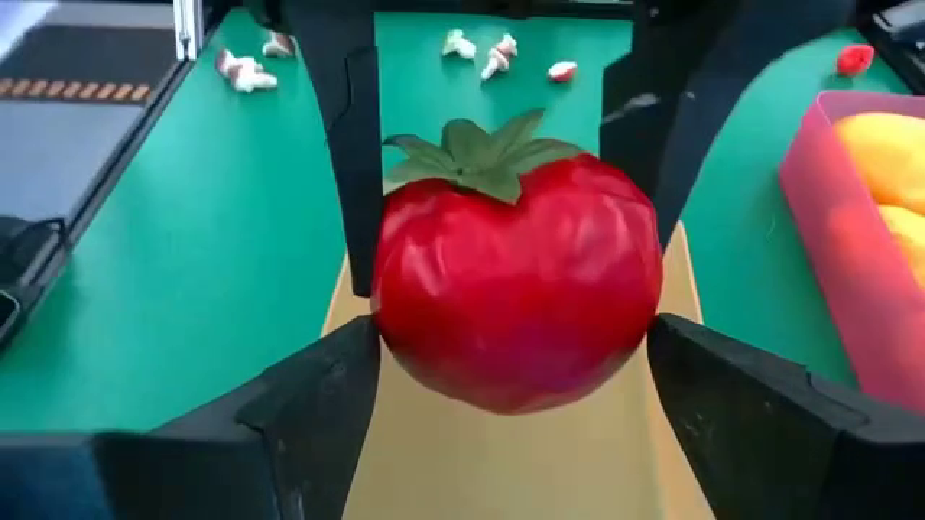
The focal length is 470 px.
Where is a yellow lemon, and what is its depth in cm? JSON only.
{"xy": [882, 136], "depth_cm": 31.3}
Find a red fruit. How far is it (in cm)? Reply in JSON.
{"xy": [518, 279], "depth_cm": 8.6}
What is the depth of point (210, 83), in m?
0.458
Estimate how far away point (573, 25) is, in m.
0.526
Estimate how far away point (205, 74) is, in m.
0.466
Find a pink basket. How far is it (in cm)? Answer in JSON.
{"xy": [875, 296], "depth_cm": 27.1}
